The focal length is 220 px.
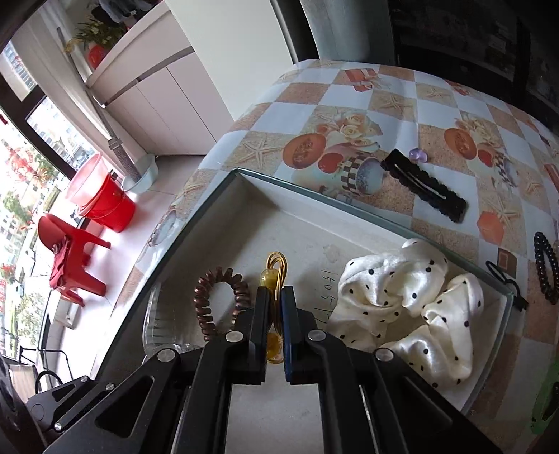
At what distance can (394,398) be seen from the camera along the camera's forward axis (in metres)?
0.043

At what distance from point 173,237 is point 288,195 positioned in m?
0.122

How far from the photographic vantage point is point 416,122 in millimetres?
193

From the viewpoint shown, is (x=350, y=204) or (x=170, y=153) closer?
(x=350, y=204)

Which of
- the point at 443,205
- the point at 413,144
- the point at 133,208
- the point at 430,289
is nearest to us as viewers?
the point at 430,289

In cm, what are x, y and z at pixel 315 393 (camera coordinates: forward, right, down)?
(9.9, 2.2, 9.5)

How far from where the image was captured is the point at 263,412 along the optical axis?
99 millimetres

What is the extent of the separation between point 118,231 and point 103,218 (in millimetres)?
160

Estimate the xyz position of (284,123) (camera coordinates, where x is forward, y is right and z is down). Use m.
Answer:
(0.236, 0.007, -0.120)

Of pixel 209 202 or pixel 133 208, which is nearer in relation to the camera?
pixel 209 202

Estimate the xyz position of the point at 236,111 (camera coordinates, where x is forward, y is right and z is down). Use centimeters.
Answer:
(59.3, -12.7, -35.0)

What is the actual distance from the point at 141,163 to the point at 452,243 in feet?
5.513

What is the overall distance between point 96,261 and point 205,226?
1.606 metres

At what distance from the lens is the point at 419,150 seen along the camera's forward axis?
171 mm

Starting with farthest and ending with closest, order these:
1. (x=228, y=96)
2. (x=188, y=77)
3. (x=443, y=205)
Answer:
(x=188, y=77) → (x=228, y=96) → (x=443, y=205)

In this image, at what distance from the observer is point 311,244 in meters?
0.149

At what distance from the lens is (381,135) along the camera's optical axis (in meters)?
0.193

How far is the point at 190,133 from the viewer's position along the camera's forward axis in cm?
99.5

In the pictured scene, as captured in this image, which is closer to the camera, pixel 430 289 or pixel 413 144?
pixel 430 289

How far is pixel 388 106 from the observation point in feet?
0.708

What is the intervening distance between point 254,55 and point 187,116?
0.615 meters

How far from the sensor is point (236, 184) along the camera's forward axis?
167mm

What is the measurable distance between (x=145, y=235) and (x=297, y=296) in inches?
48.64
